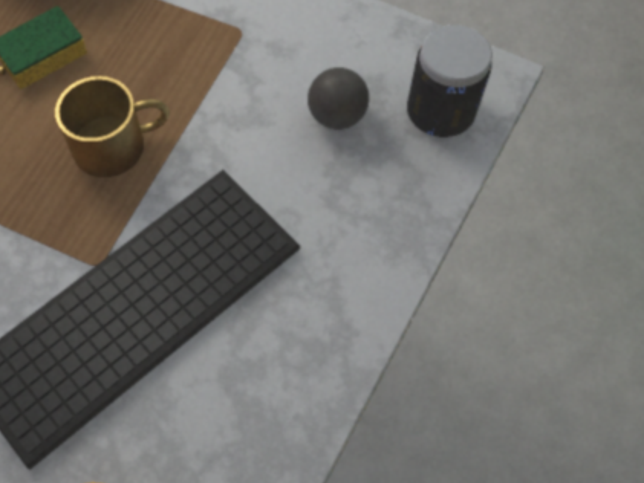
In this image, is the jar at x=448, y=80 over 36 centimetres away from the camera? Answer yes or no. yes
distance camera the ball at x=338, y=98
Use centimeters. Don't use digits. ninety-four centimetres
Tell me how far into the scene the point at x=98, y=97 sits, measured from the camera. Use centimeters. Don't use digits. ninety-six centimetres
Which is closer to the camera if you compare the point at x=378, y=118 and the point at x=29, y=421? the point at x=29, y=421
